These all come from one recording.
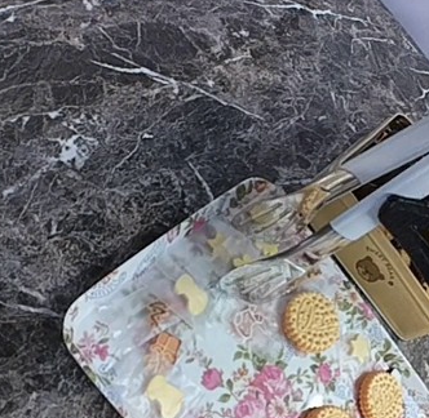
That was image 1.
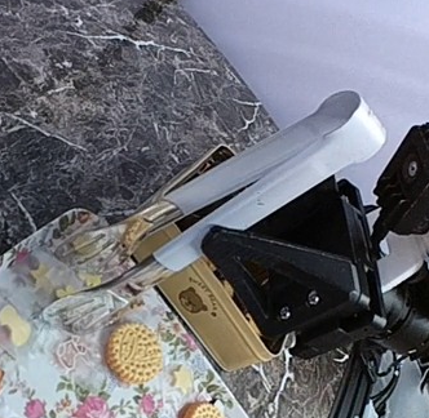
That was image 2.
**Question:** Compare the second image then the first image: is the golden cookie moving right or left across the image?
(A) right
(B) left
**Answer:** A

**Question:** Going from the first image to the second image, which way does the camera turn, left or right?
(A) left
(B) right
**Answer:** B

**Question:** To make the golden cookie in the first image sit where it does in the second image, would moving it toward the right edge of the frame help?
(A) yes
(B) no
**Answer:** B

